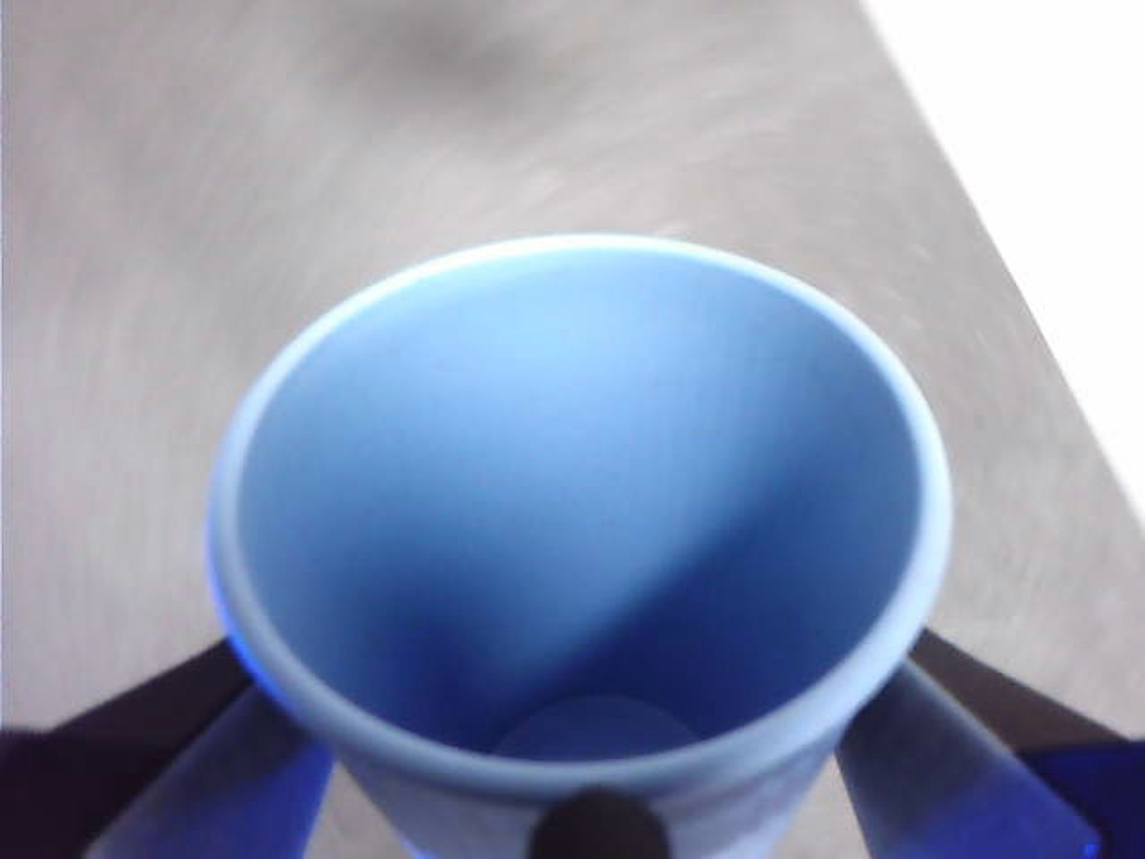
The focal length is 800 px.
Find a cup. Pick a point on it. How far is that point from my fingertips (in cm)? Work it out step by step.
Where the fingertips would meet: at (586, 582), depth ≈ 13.4 cm
Cup: at (582, 539), depth ≈ 13.9 cm
Ahead = object depth - fingertip depth = 13.9 - 13.4 = 0.5 cm
Right of the fingertips ≈ -0.1 cm
Down from the fingertips ≈ -0.6 cm
Distance = √(ahead² + right² + down²) = √(0.5² + (-0.1)² + (-0.6)²) = 0.8 cm
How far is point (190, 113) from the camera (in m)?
0.267
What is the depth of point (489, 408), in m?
0.119
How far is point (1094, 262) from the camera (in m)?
0.634
